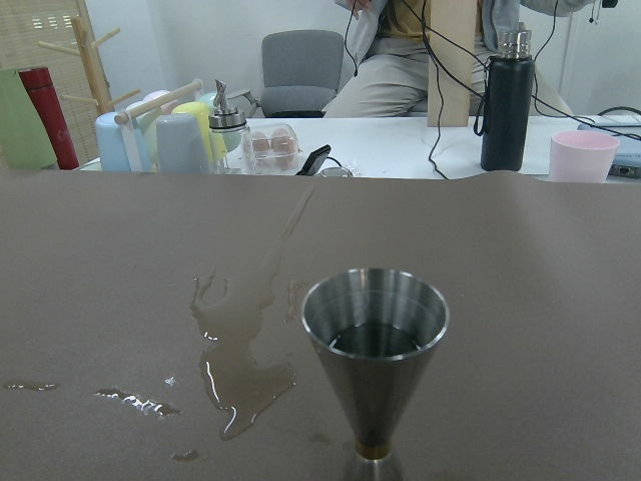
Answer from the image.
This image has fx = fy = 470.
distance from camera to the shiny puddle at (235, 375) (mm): 291
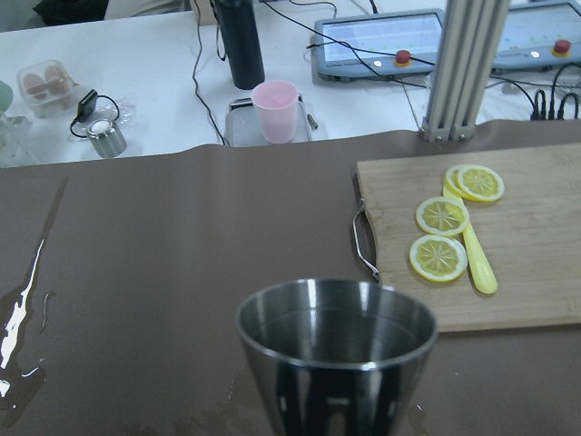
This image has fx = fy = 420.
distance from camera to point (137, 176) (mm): 611
